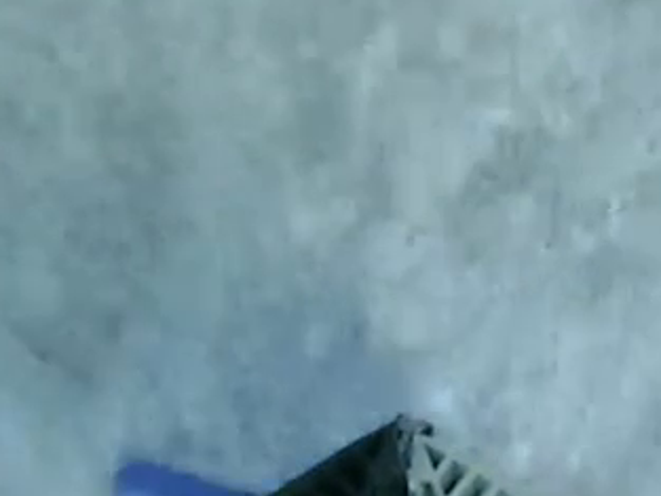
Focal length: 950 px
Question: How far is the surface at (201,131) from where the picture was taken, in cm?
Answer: Roughly 10.7 cm.

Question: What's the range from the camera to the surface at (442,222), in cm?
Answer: Roughly 10.5 cm.

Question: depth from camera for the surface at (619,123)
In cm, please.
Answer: Roughly 9.9 cm.

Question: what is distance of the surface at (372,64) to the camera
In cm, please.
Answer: Roughly 10.2 cm.

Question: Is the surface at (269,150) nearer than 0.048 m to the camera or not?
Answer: No.

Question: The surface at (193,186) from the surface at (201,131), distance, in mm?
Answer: Roughly 6 mm.

